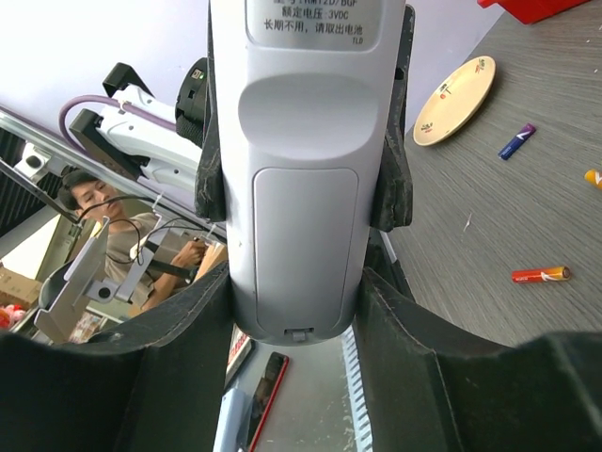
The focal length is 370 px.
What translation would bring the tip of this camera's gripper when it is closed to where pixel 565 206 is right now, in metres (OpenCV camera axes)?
(0.225, -0.034, 0.158)

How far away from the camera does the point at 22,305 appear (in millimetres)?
3436

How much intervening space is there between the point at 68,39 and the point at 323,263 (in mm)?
746

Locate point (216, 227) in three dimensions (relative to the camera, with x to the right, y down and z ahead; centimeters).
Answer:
(-19.1, 0.4, 82.5)

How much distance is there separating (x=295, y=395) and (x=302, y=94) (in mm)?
525

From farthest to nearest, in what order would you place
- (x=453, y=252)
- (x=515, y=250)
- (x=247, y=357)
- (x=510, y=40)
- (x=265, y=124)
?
(x=247, y=357)
(x=510, y=40)
(x=453, y=252)
(x=515, y=250)
(x=265, y=124)

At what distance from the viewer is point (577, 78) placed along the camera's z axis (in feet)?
1.219

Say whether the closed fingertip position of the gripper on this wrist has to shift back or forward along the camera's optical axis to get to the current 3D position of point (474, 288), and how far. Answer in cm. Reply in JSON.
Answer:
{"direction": "forward", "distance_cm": 20.1}

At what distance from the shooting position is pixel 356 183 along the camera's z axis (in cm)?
10.7

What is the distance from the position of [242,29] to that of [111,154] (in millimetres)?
383

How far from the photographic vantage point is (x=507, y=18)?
56.0cm

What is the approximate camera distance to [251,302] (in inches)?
4.76

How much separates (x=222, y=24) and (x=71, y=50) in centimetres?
72.7

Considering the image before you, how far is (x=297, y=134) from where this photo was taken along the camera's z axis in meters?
0.099

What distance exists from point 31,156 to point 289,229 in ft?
2.774

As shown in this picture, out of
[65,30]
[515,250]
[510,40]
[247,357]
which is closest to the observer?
[515,250]

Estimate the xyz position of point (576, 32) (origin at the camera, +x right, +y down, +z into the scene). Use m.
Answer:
(0.306, -0.216, 0.408)

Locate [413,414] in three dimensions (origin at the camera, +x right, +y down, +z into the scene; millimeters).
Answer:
(20, 34, 66)

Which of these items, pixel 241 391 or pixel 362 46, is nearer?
pixel 362 46

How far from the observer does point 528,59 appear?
0.460 meters

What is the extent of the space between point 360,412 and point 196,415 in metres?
0.361

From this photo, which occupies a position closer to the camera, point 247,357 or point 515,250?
point 515,250

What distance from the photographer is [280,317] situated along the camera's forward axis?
0.123 m

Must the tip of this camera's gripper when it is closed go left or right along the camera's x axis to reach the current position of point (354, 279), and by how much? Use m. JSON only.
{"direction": "right", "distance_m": 0.020}

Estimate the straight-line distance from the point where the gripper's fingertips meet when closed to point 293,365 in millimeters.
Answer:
484

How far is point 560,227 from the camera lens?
303 mm

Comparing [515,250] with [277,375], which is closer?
[515,250]
